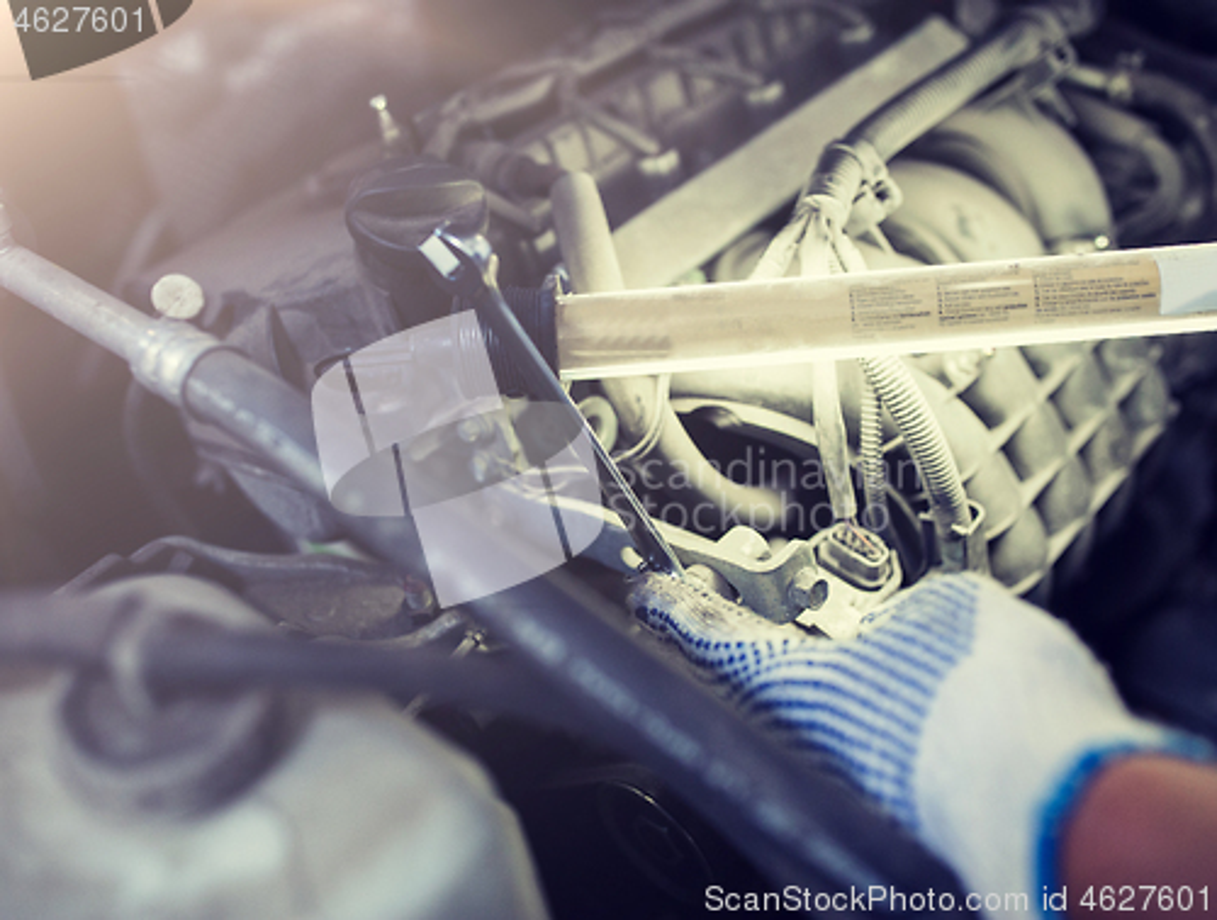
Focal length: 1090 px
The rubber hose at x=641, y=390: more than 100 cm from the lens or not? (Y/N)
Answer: N
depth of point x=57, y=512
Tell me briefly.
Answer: Roughly 59.1 cm.
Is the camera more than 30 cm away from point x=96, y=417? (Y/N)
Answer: Y
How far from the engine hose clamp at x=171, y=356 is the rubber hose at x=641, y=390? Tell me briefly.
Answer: Just about 19.9 cm.
